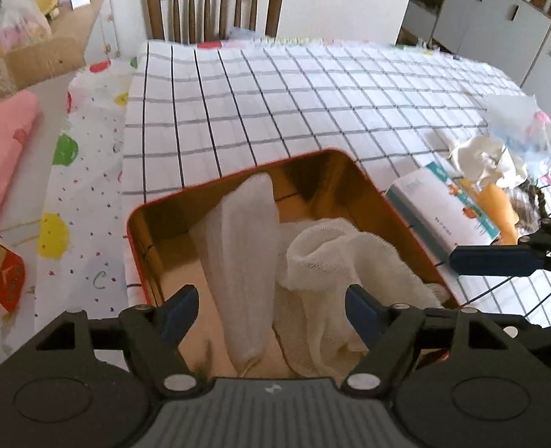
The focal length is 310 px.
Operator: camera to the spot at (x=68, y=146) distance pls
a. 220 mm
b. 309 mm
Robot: b. 309 mm
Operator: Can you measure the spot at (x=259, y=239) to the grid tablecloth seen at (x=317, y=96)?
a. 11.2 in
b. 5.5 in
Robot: a. 11.2 in
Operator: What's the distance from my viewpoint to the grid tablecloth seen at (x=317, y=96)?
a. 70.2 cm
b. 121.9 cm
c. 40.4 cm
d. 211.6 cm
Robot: c. 40.4 cm
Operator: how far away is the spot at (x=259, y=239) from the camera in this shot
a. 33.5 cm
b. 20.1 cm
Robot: b. 20.1 cm
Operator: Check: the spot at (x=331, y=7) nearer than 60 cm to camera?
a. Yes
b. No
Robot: b. No
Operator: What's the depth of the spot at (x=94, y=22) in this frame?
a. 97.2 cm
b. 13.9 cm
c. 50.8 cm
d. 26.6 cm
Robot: c. 50.8 cm
